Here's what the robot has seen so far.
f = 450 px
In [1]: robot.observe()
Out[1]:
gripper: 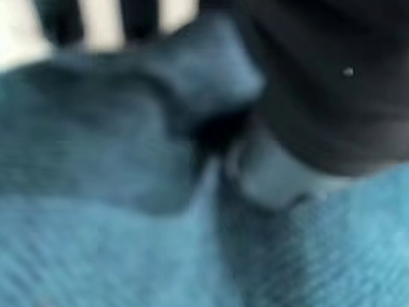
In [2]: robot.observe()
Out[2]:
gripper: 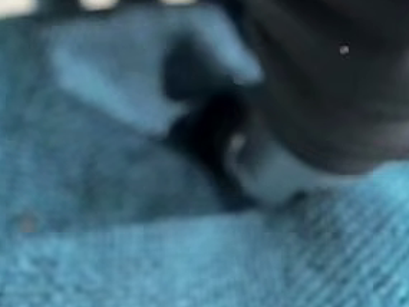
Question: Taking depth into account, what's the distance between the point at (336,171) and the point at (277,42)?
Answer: approx 0.025 m

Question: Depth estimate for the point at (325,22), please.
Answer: Depth: 0.070 m.

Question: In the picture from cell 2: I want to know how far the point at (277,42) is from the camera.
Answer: Its depth is about 0.080 m.

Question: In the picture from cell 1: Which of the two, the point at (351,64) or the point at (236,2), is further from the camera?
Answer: the point at (236,2)

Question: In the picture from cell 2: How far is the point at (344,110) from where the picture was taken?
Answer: Depth: 0.076 m.

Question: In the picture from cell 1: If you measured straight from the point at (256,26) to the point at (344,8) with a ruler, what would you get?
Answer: Looks like 0.021 m.

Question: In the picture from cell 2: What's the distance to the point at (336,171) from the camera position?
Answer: Around 0.078 m.

